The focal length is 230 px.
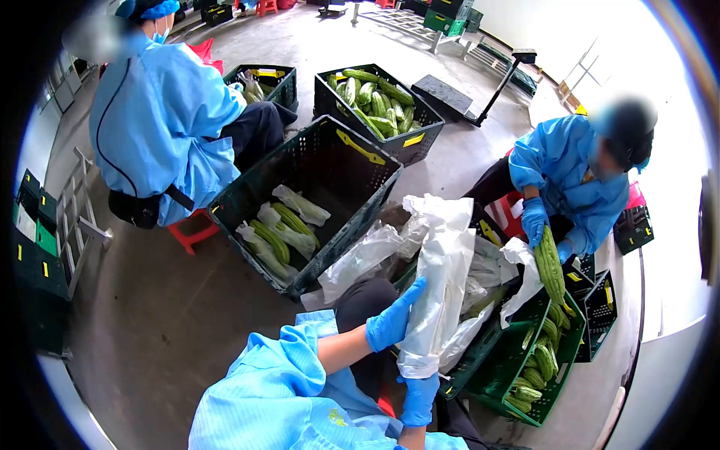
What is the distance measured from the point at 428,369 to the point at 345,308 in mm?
213

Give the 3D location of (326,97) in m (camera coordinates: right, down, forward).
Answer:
(-0.198, -0.657, 1.023)

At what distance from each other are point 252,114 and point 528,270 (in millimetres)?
943

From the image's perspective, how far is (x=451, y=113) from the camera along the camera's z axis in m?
1.425

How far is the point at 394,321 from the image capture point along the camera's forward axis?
387 millimetres

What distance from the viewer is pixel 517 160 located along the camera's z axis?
0.656 meters

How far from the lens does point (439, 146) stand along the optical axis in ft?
4.304

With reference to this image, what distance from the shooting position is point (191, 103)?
0.382m

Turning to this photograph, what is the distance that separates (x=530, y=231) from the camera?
1.860 ft

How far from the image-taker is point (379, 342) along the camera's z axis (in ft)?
1.268

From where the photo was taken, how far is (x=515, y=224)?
3.400ft

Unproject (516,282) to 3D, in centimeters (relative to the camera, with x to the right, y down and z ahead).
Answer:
(65.9, 24.0, 83.5)

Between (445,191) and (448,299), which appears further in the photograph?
(445,191)

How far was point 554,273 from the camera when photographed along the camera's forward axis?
1.538 ft

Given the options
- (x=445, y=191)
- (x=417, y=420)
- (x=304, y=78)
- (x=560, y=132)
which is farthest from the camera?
(x=304, y=78)

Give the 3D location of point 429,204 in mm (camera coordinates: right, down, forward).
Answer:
(123, -45, 432)

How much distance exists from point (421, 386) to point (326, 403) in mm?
192

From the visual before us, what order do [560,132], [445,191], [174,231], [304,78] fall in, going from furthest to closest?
[304,78] → [445,191] → [174,231] → [560,132]

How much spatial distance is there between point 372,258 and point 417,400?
0.575m

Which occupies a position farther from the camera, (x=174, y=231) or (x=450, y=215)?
(x=174, y=231)

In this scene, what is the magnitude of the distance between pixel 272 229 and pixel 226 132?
413 millimetres

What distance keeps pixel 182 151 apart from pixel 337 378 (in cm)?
67.0

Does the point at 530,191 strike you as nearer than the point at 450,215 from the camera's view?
No
